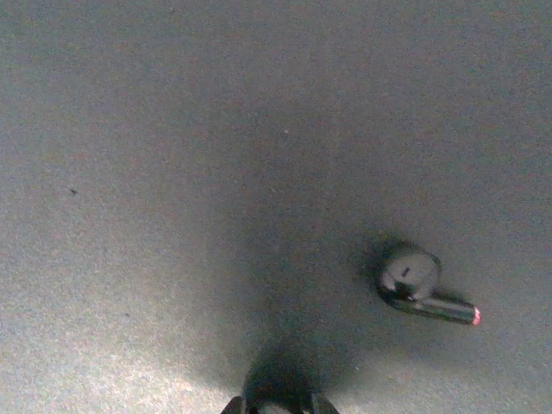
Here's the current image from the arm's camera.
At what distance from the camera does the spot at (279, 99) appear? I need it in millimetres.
approximately 106 millimetres
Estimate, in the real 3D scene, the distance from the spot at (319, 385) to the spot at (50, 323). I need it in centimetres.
approximately 8.4 centimetres
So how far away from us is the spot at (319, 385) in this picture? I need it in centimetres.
approximately 11.0 centimetres
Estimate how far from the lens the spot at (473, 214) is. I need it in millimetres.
approximately 106 millimetres
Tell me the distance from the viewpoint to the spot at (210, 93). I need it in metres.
approximately 0.107 metres
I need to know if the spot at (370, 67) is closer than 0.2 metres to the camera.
yes
